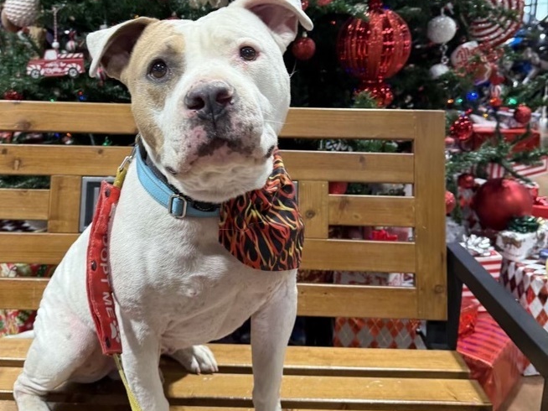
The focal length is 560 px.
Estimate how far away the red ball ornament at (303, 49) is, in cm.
184.6
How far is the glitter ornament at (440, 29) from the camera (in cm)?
210.2
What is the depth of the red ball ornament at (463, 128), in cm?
219.3
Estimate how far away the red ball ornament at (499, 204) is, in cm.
243.8
